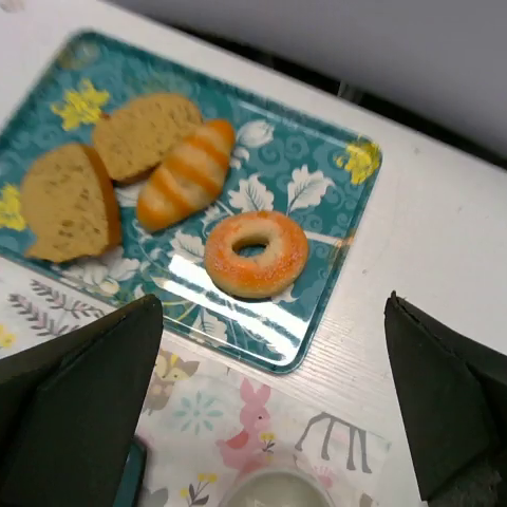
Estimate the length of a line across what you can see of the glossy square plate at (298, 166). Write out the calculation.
Real span ≈ 35.8 cm
Edges: (5, 126), (340, 264)
Span in pixels = √((340 - 5)² + (264 - 126)²) = 362 px
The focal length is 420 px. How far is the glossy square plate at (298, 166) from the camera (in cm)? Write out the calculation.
Distance = focal length × real span / span in pixels = 420 × 35.8 / 362 = 41.5 cm
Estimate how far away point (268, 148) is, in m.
0.42
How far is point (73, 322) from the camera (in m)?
0.37
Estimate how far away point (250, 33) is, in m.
0.45
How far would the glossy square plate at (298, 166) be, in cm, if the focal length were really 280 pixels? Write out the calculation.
Distance = focal length × real span / span in pixels = 280 × 35.8 / 362 = 27.7 cm
